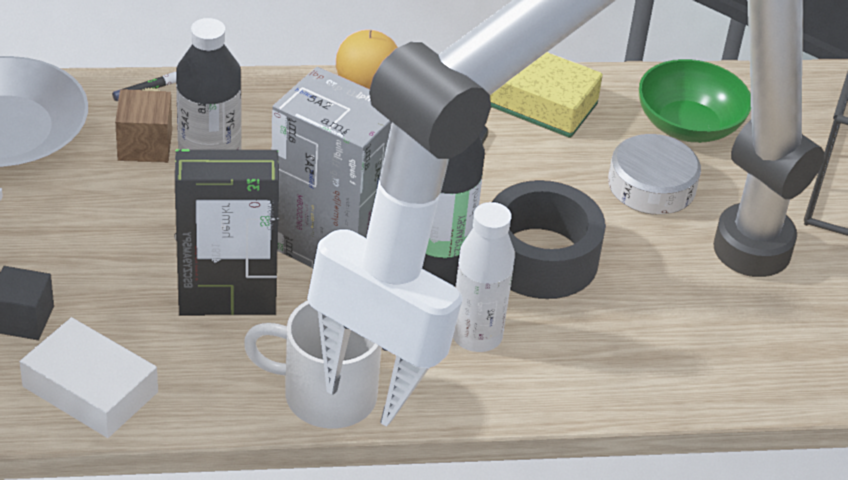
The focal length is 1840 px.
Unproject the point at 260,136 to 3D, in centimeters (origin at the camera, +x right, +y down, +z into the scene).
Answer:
(-15.9, -10.0, 178.6)

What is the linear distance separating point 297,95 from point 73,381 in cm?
30.6

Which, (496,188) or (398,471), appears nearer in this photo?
(496,188)

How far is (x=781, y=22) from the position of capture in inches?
57.29

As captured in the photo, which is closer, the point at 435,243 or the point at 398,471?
the point at 435,243

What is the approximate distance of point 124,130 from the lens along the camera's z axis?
1720 mm

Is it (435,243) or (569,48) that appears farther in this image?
(569,48)

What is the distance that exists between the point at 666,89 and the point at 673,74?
1.7 cm

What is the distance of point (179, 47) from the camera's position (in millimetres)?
3179

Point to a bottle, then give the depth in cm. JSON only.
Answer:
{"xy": [484, 279], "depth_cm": 153.8}

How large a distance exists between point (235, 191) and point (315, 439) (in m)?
0.214

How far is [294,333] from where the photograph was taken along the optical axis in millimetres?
1522

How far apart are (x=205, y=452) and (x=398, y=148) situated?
1.293ft

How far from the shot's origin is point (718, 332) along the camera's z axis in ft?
5.369

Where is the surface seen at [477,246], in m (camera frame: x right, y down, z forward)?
(0.044, 0.005, 1.526)

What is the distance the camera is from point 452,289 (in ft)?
4.262

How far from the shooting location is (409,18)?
328.6cm

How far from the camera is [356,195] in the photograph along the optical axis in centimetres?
156.8
